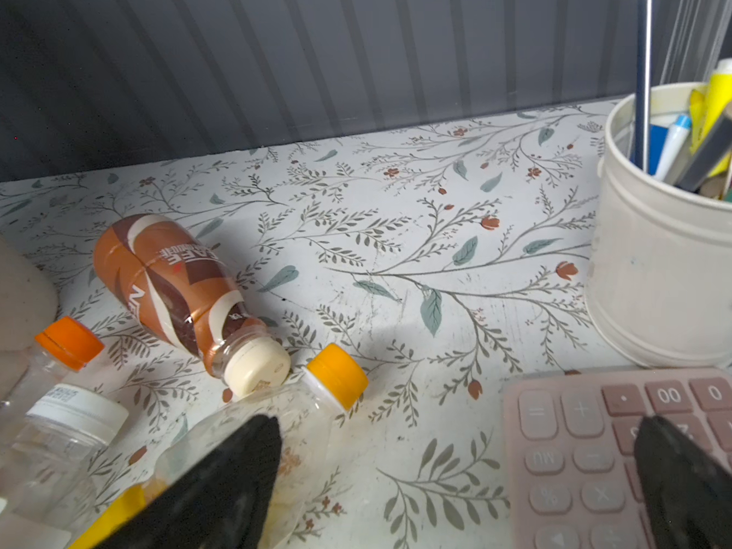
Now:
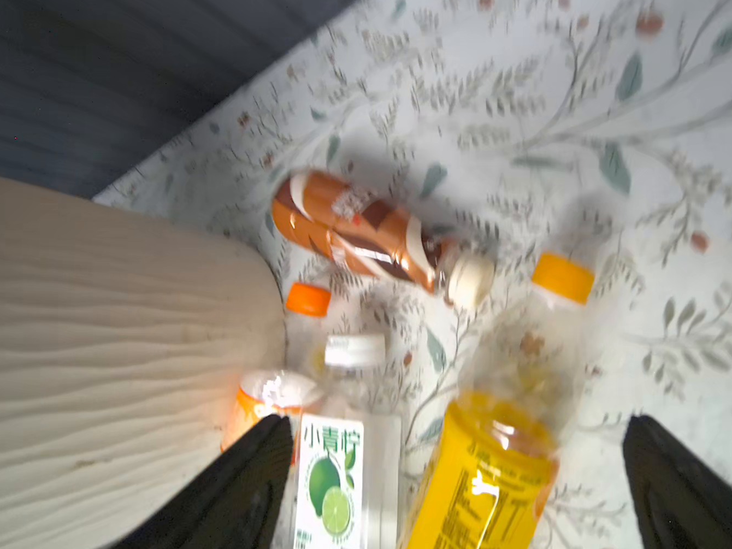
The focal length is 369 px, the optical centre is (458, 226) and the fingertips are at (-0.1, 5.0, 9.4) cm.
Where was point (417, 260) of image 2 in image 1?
[212, 325]
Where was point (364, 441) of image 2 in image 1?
out of view
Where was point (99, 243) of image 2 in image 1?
out of view
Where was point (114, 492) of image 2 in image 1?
out of view
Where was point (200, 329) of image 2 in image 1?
out of view
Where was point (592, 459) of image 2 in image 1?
out of view
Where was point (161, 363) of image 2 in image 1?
out of view
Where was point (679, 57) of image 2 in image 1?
[501, 248]
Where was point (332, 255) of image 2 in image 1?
[128, 299]
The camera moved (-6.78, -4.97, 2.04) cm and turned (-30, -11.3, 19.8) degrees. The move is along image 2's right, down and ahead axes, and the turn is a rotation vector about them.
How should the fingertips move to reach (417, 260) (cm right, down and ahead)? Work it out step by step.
In image 1: (212, 325)
Lens distortion: small
Without the rotation = (212, 325) rotated by (30, 11.3, -19.8) degrees = (323, 187)
Disparity in x = 323 - 417 = -94 px
Pixels from centre = 323 - 458 = -135 px
Depth = (focal length * move right - pixels from centre * move ahead) / disparity = (369 * (-6.78) - (-135) * 2.04) / (-94) = (-2501.82 - (-275.4)) / (-94) = -2226.42 / (-94) = 23.7 cm
Right of the camera = (x - centre x) * depth / focal length = (417 - 458) * 23.7 / 369 = -2.6 cm
Down from the camera = (y - centre y) * depth / focal length = (260 - 226) * 23.7 / 369 = 2.2 cm
Offset = (right, down, depth) - fingertips = (-2.6, 2.2, 23.7) - (-0.1, 5.0, 9.4) = (-2.5, -2.8, 14.3) cm
Between the fingers? no
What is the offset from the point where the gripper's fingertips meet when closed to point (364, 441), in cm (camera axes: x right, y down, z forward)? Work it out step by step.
In image 1: out of view, so can't triangulate
Estimated depth ~ 22.2 cm
Right of the camera ~ -5.6 cm
Down from the camera ~ 12.1 cm
Offset = (right, down, depth) - fingertips = (-5.6, 12.1, 22.2) - (-0.1, 5.0, 9.4) = (-5.5, 7.1, 12.8) cm
Between the fingers? no
